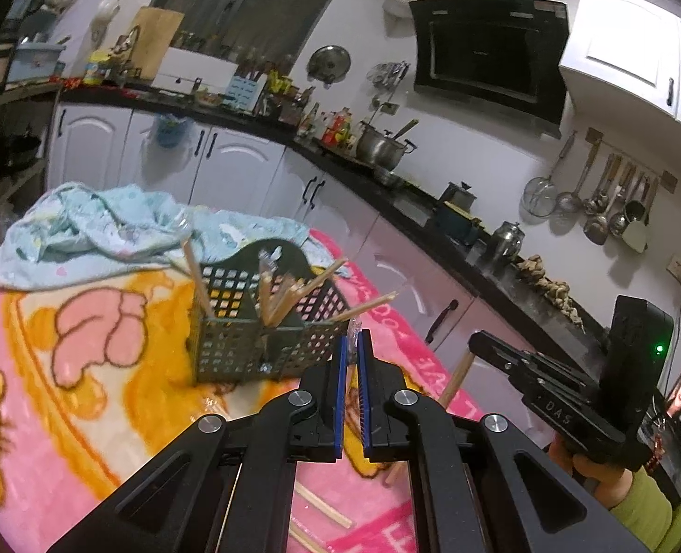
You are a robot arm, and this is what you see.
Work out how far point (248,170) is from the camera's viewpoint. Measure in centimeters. 134.8
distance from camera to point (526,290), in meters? 0.679
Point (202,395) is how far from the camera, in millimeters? 276
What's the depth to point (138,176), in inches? 42.0
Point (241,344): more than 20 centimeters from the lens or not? yes
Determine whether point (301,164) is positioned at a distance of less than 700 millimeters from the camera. no
